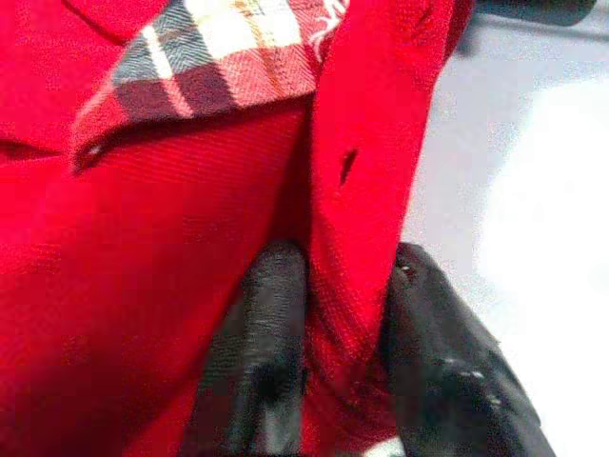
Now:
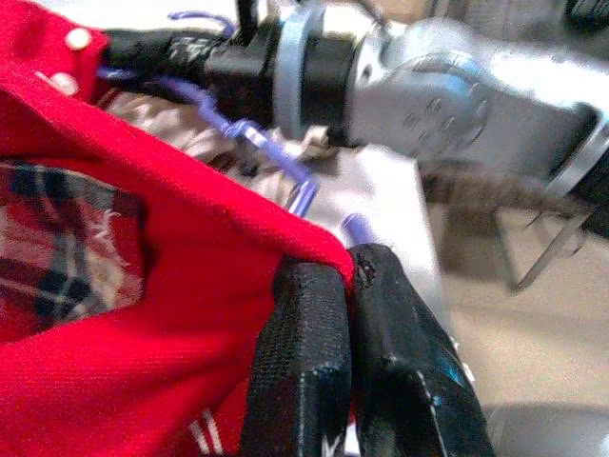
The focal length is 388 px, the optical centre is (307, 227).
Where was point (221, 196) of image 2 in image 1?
moved
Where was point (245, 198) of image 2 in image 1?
moved
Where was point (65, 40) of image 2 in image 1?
out of view
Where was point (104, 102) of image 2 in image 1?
out of view
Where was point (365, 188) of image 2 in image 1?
out of view
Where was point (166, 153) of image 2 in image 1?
moved
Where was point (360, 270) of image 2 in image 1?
on the gripper
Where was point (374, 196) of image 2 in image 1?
out of view
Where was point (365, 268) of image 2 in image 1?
on the gripper
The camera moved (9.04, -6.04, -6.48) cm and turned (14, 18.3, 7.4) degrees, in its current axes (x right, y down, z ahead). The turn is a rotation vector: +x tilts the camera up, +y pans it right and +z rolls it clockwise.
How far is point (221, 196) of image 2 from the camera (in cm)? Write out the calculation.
Match in image 1: it moved, so can't triangulate
Estimated depth ≈ 7.9 cm
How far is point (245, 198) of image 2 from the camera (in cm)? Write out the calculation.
Match in image 1: it moved, so can't triangulate
Estimated depth ≈ 8.1 cm
